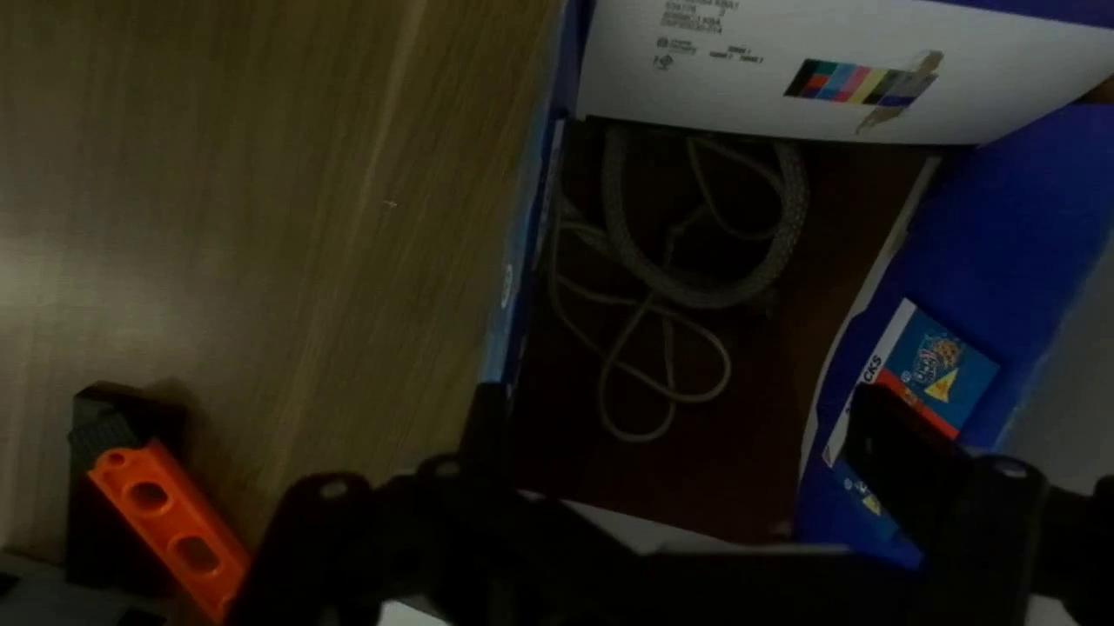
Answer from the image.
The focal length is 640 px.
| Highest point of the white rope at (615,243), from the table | 1.4 in. |
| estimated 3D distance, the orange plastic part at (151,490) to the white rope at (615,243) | 13.8 in. |
